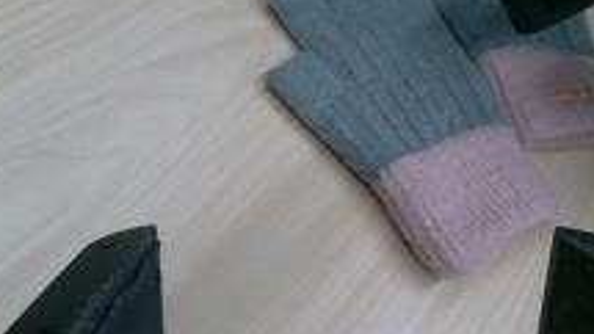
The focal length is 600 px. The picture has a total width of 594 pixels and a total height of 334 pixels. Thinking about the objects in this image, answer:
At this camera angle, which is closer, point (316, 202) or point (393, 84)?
point (316, 202)

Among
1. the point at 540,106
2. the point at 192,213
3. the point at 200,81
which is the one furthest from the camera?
the point at 540,106

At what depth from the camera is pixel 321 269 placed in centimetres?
22.9

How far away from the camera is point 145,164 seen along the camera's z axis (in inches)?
8.94

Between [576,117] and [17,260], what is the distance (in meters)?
0.255

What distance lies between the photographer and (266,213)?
9.17 inches

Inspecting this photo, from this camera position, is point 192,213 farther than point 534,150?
No

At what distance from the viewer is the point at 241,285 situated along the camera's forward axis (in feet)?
0.705

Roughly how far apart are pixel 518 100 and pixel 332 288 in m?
0.135

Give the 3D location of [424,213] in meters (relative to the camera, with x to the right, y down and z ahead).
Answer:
(0.050, 0.019, 0.234)

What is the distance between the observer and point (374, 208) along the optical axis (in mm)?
250

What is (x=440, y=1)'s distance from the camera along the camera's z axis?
1.044ft

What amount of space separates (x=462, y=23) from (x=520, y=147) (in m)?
0.076

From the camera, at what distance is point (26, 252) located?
0.645 feet

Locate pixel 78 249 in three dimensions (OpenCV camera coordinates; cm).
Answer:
(-7.4, 2.8, 20.3)

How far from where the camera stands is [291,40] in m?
0.282

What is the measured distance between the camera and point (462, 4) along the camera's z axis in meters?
0.320

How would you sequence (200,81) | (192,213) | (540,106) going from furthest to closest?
(540,106), (200,81), (192,213)

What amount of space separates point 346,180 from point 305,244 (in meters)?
0.037

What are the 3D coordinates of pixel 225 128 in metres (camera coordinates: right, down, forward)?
(-0.029, -0.015, 0.247)

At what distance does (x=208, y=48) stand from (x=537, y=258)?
0.565ft

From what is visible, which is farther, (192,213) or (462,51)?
(462,51)

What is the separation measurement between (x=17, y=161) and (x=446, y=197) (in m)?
0.162
